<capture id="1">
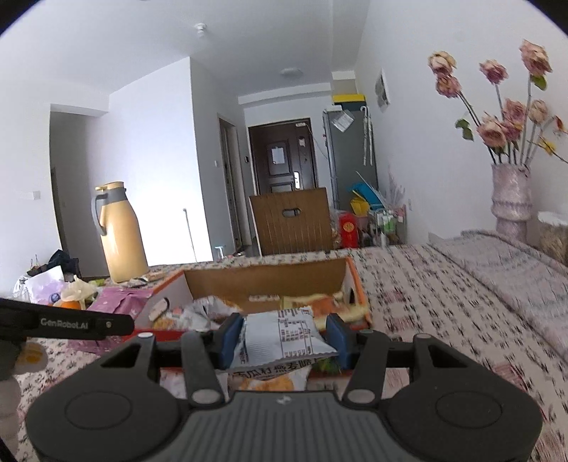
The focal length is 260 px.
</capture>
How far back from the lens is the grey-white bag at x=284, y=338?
0.4 feet
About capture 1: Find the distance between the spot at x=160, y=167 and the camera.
9.0 feet
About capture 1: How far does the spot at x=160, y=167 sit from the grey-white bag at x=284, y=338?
10.5 feet
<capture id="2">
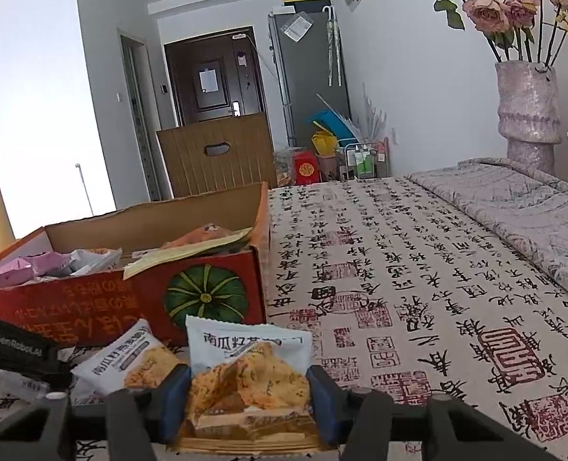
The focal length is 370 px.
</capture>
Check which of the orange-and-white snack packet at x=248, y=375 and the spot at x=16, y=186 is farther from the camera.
the spot at x=16, y=186
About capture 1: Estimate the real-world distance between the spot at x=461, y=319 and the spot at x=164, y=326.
1.4 feet
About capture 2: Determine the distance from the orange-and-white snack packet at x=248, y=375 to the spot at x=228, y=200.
1.1 feet
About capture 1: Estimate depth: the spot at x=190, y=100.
8.2 feet
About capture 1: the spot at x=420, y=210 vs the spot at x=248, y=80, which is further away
the spot at x=248, y=80
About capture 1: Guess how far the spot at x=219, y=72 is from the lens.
9.6 feet
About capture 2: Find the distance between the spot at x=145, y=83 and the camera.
12.5 feet
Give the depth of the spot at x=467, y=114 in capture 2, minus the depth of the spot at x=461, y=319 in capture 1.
2.4 feet
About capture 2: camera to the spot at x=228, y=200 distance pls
1.5 feet
